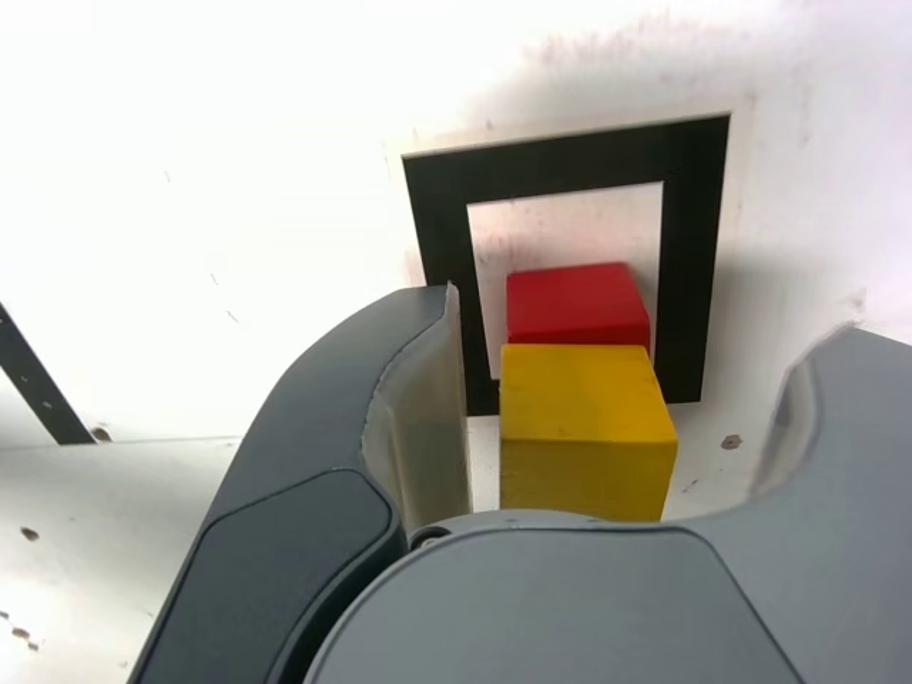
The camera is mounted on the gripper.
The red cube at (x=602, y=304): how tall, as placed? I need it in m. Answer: Approx. 0.039 metres.
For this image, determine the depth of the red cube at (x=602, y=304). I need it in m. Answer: Approx. 0.165 metres.
